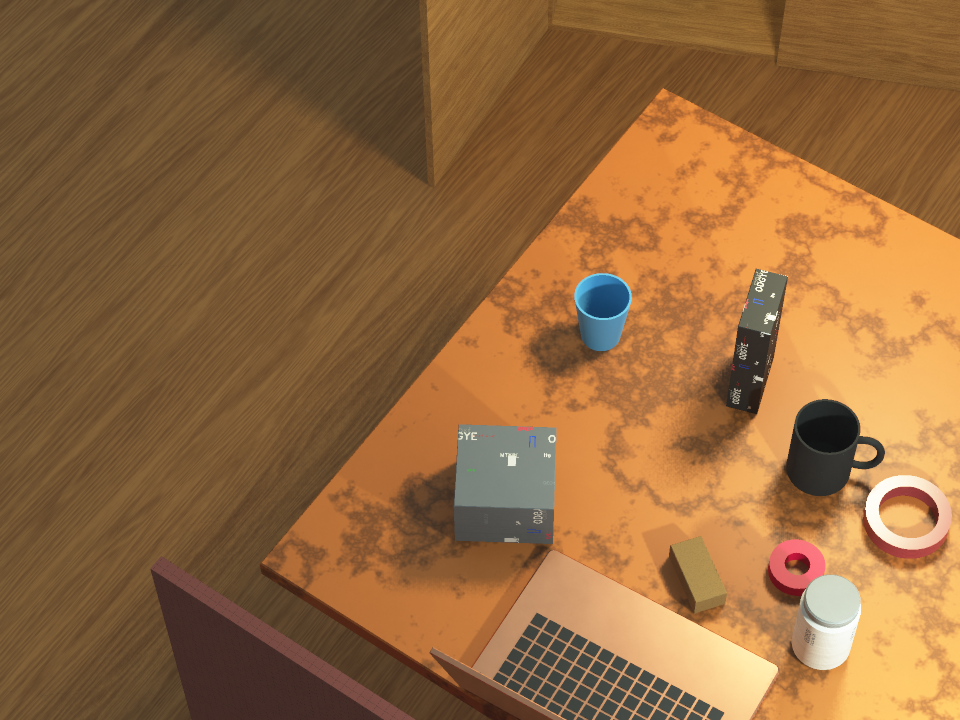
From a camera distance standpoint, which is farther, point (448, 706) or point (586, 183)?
point (448, 706)

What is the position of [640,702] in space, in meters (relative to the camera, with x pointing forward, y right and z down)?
(2.748, 0.194, 0.415)

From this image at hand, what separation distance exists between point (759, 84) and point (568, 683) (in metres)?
1.81

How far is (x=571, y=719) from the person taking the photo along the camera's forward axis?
8.975 ft

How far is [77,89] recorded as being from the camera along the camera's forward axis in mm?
4278

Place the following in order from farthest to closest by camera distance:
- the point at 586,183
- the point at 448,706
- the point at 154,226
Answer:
the point at 154,226
the point at 448,706
the point at 586,183

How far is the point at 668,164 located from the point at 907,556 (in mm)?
693

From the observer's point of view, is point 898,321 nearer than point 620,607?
No

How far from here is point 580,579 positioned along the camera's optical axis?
284.2cm

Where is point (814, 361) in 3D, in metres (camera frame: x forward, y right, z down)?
(3.035, 0.448, 0.002)

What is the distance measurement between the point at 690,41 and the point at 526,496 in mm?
1713

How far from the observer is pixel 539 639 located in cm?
279.5

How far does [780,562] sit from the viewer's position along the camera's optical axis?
2.85 meters

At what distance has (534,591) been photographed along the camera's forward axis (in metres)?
2.83

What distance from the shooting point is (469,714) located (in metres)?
3.56

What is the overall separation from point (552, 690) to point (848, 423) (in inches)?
20.33

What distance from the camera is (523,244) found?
13.338 feet
